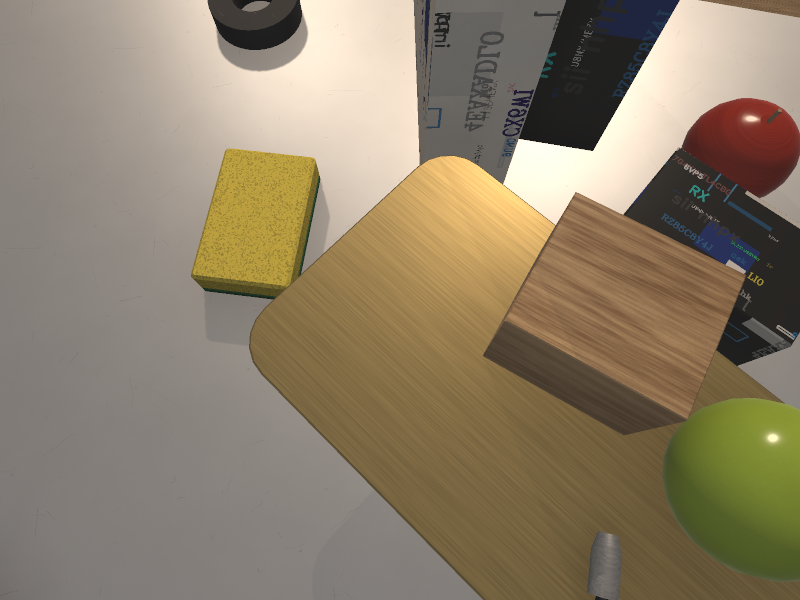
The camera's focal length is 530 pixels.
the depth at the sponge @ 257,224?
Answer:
Depth: 33.6 centimetres.
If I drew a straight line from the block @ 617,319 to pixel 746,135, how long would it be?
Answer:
roughly 20.2 centimetres
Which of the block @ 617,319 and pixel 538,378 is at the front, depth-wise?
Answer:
The block @ 617,319, by the look of it.
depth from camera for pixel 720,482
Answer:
18.7 centimetres, roughly.
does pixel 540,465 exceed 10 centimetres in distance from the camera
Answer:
yes
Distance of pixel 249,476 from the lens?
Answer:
31.0 centimetres or so.
